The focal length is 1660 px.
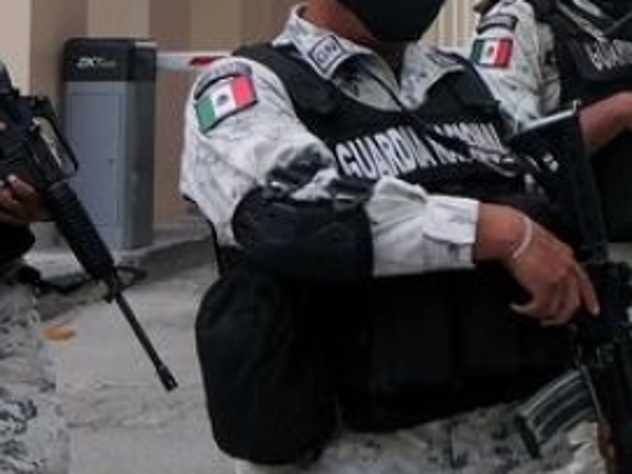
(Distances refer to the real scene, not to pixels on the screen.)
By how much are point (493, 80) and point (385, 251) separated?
98 cm

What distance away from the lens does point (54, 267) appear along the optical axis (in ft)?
27.1

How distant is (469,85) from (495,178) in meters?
0.17

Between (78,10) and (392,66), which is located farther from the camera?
(78,10)

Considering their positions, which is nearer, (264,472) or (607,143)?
(264,472)

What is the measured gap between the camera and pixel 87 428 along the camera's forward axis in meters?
6.16

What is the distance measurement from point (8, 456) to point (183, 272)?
20.5 feet

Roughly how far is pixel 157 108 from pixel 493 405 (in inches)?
310

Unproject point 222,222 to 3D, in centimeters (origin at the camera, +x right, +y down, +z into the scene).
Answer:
(-12, -2, 221)

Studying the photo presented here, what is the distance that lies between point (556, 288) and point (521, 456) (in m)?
0.35

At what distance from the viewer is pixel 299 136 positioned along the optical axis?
86.1 inches

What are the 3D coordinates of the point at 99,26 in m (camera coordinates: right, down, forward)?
(-1.27, -1.24, 9.87)

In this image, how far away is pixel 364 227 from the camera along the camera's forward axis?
2078 mm

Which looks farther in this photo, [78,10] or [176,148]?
[176,148]

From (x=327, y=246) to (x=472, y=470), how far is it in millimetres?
460

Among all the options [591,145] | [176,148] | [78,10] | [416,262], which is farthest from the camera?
[176,148]

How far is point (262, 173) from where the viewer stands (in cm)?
215

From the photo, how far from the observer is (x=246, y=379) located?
2.16m

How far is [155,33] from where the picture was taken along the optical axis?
10.0 metres

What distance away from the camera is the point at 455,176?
91.1 inches

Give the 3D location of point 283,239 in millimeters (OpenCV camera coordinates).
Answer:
(-40, 3, 2076)

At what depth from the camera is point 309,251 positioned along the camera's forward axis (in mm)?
2065

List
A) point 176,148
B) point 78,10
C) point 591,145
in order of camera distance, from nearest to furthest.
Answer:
point 591,145 → point 78,10 → point 176,148
